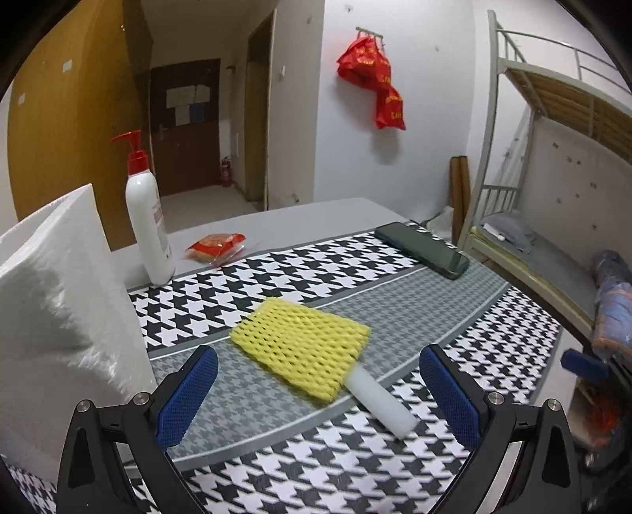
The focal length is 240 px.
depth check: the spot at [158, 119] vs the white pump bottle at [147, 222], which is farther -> the spot at [158, 119]
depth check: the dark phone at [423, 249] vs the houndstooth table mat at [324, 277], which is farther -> the dark phone
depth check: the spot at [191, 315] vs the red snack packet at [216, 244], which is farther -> the red snack packet at [216, 244]
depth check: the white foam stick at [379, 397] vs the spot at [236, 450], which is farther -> the white foam stick at [379, 397]
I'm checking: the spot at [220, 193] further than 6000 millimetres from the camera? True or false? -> false
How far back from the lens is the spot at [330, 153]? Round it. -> 124 centimetres
